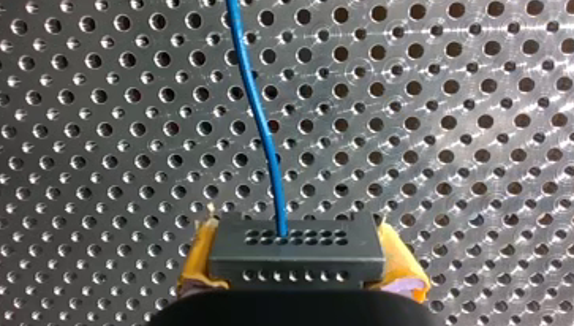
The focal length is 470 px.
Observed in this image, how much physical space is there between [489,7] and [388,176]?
0.106 metres

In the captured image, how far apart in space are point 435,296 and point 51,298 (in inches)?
10.11

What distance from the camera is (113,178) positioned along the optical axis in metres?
0.295

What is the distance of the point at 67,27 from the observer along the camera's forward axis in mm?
270

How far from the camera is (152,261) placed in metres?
0.311

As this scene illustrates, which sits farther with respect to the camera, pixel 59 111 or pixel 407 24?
pixel 59 111

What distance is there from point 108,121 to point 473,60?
0.211 m

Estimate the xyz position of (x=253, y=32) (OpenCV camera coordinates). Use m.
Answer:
(-0.018, -0.072, 0.263)

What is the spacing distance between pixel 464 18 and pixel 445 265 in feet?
0.482

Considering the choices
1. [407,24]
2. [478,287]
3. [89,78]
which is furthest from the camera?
[478,287]

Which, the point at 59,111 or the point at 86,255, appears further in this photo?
the point at 86,255

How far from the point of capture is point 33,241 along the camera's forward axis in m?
0.313

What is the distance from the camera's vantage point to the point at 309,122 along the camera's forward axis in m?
0.282

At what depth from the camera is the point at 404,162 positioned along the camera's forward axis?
279 millimetres

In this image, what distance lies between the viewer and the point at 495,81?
263mm

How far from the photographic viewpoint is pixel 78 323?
1.084ft

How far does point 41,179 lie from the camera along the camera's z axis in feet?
0.981

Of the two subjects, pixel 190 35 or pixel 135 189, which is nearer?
pixel 190 35

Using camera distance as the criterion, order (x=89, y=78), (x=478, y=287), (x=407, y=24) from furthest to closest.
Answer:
(x=478, y=287) → (x=89, y=78) → (x=407, y=24)

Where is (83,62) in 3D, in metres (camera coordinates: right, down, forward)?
(-0.117, -0.057, 0.275)

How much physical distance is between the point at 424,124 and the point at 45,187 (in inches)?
9.25

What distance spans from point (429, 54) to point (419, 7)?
0.083 ft

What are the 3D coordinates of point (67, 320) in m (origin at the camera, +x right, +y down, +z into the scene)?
(-0.152, 0.109, 0.330)
